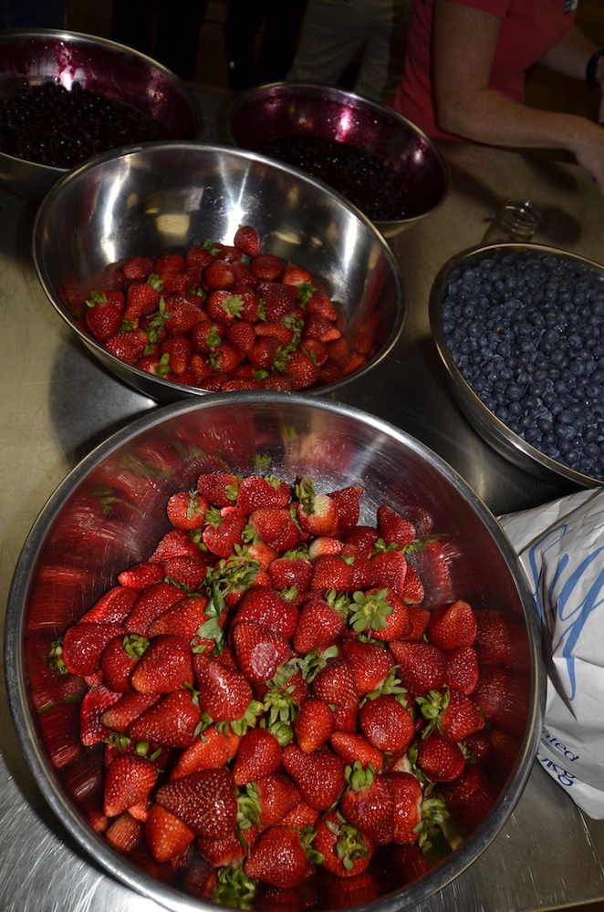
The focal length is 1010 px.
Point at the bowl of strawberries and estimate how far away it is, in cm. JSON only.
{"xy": [216, 274], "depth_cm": 99.0}
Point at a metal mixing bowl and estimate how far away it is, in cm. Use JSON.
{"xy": [213, 211], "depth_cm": 106.6}
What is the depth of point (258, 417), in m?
0.844
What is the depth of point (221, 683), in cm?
72.8
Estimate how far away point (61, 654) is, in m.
0.767
